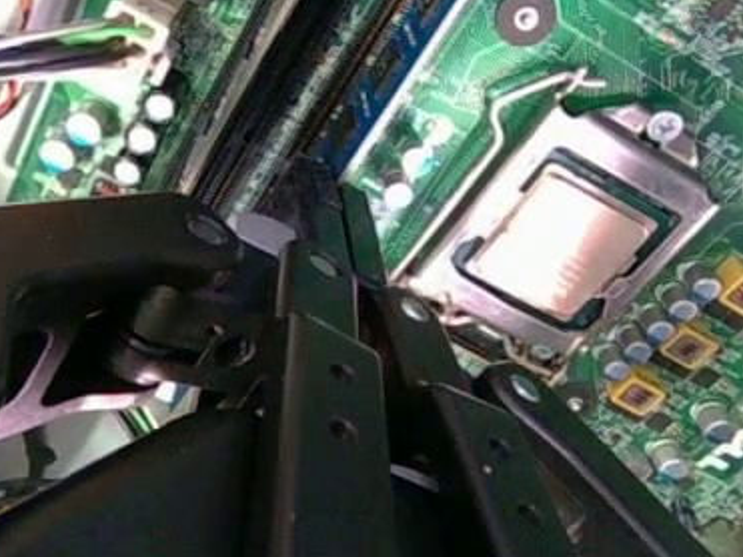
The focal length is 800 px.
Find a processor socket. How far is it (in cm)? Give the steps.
Location: (567, 239)
Edges: (517, 300), (607, 194)
Apparent size = sqrt((607 - 517)**2 + (300 - 194)**2) = 139 px
Actual size ~ 3.2 cm
Distance from the camera = focal length * actual size / apparent size = 800 * 3.2 / 139 = 18.4 cm
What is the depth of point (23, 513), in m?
0.07
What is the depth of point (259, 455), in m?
0.08
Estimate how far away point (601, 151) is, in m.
0.17
